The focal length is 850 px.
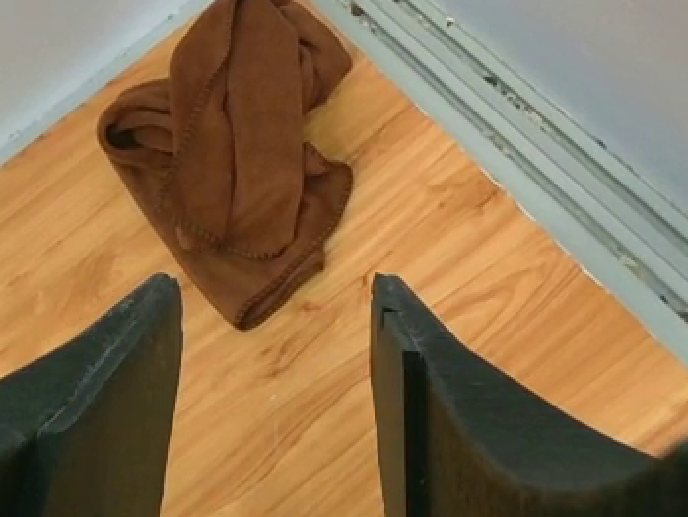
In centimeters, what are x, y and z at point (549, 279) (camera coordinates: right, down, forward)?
(11.7, 1.1, 49.2)

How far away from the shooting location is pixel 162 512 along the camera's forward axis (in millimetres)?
502

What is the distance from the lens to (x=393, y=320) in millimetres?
120

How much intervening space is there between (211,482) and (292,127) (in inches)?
8.57

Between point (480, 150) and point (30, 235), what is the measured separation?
32.8 centimetres

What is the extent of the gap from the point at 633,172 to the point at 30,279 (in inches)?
16.38

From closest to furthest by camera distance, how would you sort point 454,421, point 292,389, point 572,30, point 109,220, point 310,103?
1. point 454,421
2. point 572,30
3. point 292,389
4. point 310,103
5. point 109,220

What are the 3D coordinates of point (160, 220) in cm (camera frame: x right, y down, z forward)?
(-12.5, -2.7, 57.3)

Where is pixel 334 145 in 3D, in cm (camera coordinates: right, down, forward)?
(-0.7, -7.7, 56.8)

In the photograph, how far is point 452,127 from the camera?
0.552 meters

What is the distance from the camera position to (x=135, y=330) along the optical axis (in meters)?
0.112

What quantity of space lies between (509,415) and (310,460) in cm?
41.7

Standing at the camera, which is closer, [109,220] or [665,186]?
[665,186]

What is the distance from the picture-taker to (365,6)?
2.081ft

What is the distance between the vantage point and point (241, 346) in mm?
529

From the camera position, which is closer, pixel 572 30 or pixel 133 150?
pixel 572 30

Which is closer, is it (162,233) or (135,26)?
(162,233)

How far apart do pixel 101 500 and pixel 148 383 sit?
2.6cm

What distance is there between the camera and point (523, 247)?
50.5 cm

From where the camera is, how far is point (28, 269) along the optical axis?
0.600m

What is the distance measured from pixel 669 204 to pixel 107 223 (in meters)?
0.374

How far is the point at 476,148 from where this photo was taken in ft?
1.780

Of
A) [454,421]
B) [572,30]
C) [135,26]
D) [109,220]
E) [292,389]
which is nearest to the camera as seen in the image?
[454,421]
